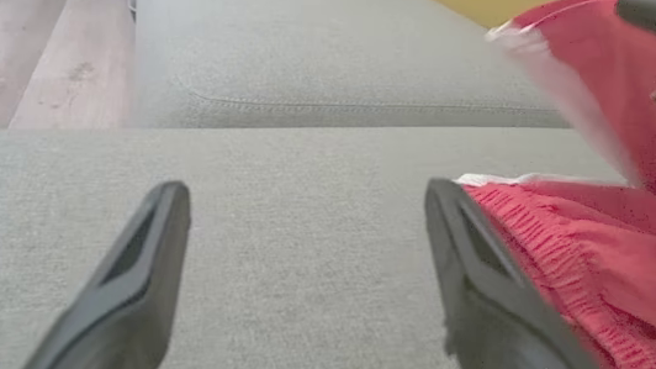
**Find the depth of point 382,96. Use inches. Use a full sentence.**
From where the picture was taken, point 382,96 is about 26 inches away.

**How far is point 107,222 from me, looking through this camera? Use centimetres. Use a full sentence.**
The depth of point 107,222 is 30 centimetres.

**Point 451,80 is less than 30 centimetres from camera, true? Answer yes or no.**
No

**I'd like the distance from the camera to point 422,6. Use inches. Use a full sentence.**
Point 422,6 has a depth from the camera of 40 inches.

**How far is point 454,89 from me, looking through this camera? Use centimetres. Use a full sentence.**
The z-distance from the camera to point 454,89 is 70 centimetres.

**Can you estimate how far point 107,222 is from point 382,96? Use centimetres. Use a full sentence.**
Going straight from point 382,96 to point 107,222 covers 42 centimetres.

